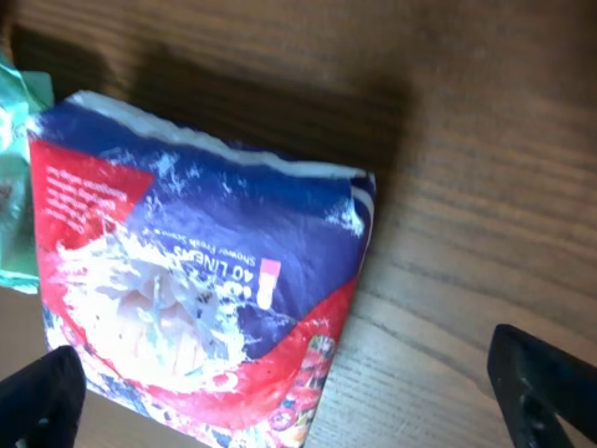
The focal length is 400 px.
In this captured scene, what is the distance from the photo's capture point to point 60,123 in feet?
0.472

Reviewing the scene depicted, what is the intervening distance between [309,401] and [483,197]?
0.326 ft

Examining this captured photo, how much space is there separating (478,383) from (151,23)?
21.4 centimetres

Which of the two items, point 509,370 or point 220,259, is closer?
point 509,370

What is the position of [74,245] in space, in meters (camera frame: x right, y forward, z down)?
(-0.083, 0.144, 0.008)

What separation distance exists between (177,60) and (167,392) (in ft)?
0.456

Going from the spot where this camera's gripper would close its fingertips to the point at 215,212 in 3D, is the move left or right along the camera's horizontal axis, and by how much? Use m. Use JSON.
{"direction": "left", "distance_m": 0.021}

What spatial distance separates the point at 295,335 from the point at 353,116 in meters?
0.087

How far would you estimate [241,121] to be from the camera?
17.5 cm

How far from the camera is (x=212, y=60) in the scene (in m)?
0.170

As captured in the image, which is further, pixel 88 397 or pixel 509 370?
pixel 88 397

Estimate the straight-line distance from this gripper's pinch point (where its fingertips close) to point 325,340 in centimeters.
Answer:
4.3

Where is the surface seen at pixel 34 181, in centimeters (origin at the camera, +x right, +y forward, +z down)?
(-10.0, 14.6, -1.6)

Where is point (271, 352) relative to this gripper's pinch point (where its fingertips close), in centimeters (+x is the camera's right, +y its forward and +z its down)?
(-0.3, 3.9, 0.8)

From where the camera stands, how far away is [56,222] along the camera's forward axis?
14.5cm

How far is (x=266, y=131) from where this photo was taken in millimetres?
173

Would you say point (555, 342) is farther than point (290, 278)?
Yes

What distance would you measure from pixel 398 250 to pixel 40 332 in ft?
0.808

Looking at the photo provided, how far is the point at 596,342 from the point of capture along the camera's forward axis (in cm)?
16.0

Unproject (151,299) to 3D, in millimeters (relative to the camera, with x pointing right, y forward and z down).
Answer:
(-52, 138, 26)

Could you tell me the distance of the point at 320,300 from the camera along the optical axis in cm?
12.8

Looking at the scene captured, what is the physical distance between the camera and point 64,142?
0.461 ft

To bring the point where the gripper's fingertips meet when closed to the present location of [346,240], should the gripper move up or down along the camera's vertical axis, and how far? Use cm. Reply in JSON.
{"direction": "up", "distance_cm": 2.9}

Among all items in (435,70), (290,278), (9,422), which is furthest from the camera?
(435,70)

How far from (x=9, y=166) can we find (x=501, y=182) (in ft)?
0.696

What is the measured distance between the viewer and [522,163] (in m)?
0.148

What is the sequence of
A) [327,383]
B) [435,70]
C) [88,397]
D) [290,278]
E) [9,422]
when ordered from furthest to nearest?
1. [88,397]
2. [327,383]
3. [435,70]
4. [290,278]
5. [9,422]
